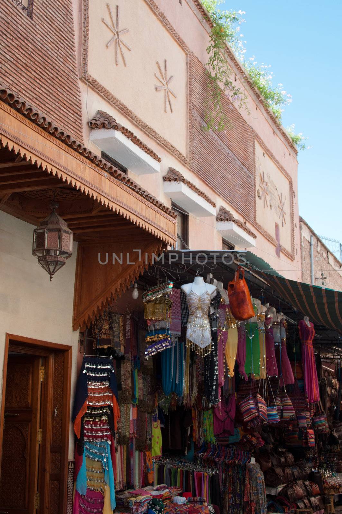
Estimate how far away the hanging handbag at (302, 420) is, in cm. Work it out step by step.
Edge pixels: (301, 412), (303, 428)
Physical size ≈ 27.8 cm
Apparent size = √((303 − 301)² + (428 − 412)²) = 16 px
Focal length ≈ 590 px
Distance = focal length × physical size ÷ apparent size = 590 × 27.8 ÷ 16 = 1025.1 cm
